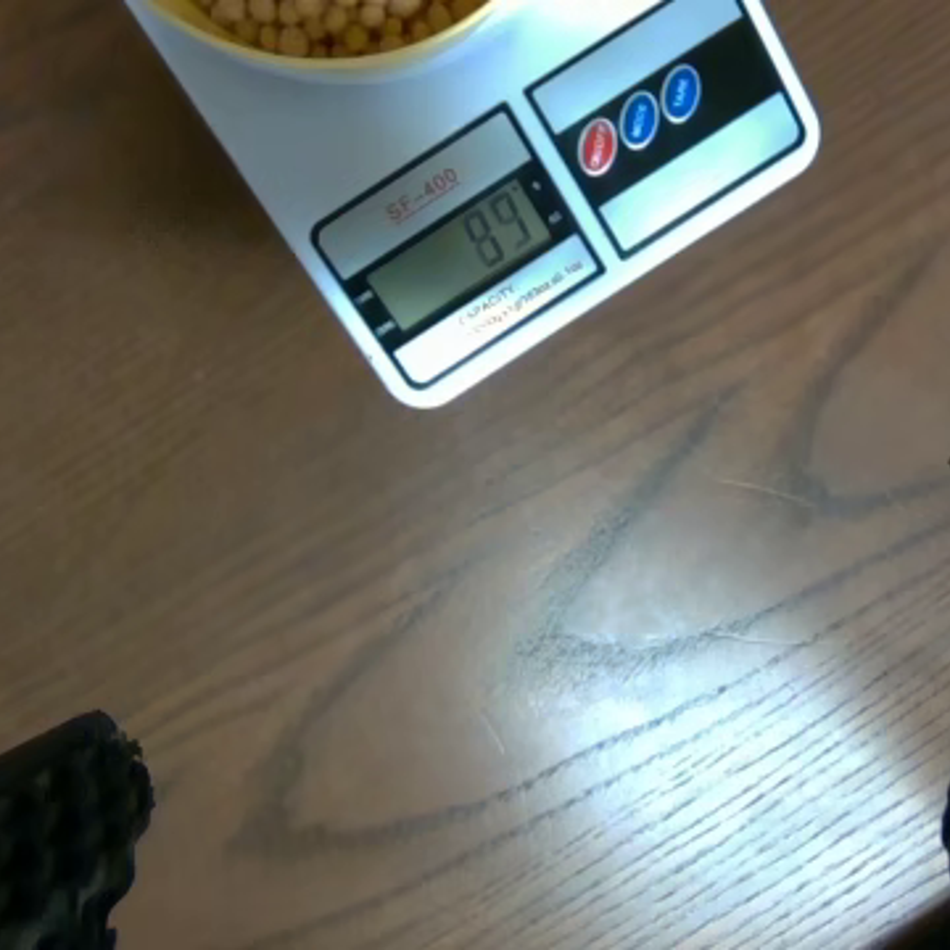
**Question:** From the display at column 492, row 236, in which camera directions and by how much does the scale at column 481, row 186 lie? Left/right, up/down, forward/back please. I need it in metres. Positive means right and up and forward.
**Answer:** (-0.003, 0.013, -0.003)

**Question:** From what you can see, is the display at column 492, row 236 too wide to fit between fingers opened to 0.031 metres? Reply YES or NO.
**Answer:** NO

